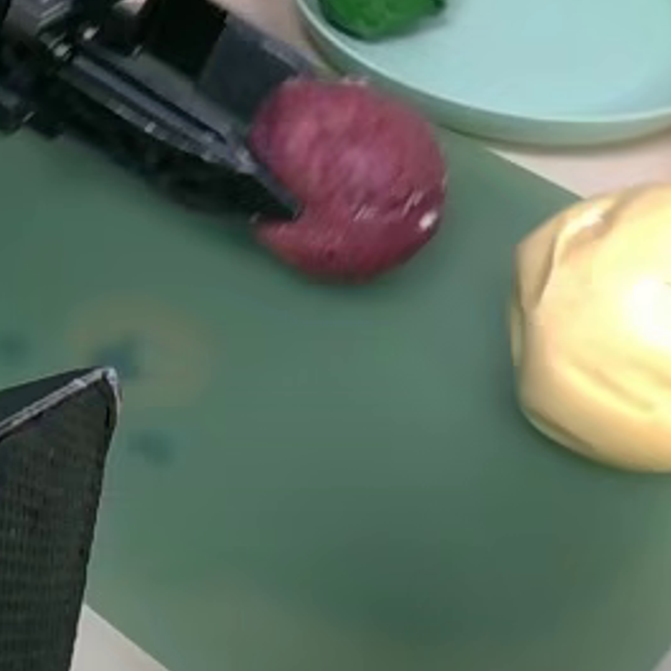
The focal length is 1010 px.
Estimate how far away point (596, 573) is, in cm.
25.0
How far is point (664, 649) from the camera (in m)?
0.24
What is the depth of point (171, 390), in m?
0.28
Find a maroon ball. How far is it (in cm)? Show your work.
Position in the image: (352, 148)
Edges: (348, 85), (348, 280)
Size in pixels = 280 - 85 = 195 px
Actual size ≈ 5.5 cm
Depth = focal length × actual size / size in pixels = 1010 × 5.5 / 195 = 28.5 cm
